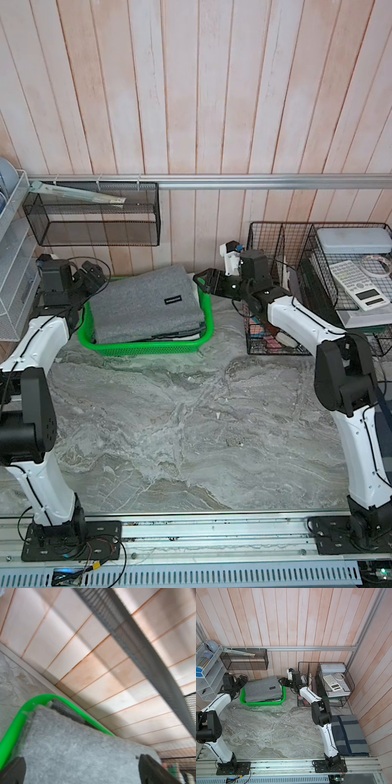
Q1. Measure the sideways offset of the scarf near (76, 749) from the jaws. (in mm) Return JSON. Count right as positive.
A1. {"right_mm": -9}

Q2. Need depth of the scarf near (76, 749) from the camera. (in mm) Return JSON.
A2. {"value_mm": 192}

